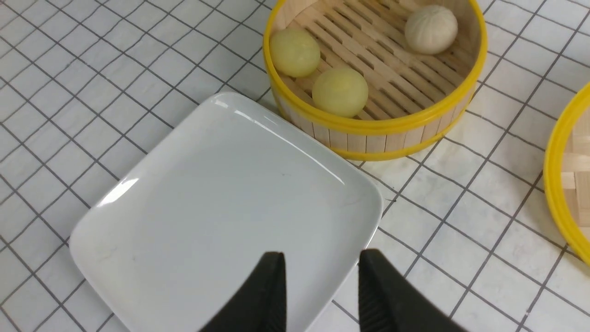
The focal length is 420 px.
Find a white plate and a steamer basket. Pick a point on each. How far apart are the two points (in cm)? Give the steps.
White plate: at (240, 190), depth ≈ 43.1 cm
Steamer basket: at (421, 84), depth ≈ 43.4 cm
Difference across the image ≈ 21.6 cm
Depth difference = 43.4 − 43.1 = 0.3 cm
Straight-line distance = √(difference across the image² + depth difference²) = √(21.6² + 0.3²) = 21.6 cm
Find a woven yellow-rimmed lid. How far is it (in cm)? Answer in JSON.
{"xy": [566, 173], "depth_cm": 38.2}
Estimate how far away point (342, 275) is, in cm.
37.1
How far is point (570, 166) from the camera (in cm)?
38.2
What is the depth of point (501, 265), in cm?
37.0
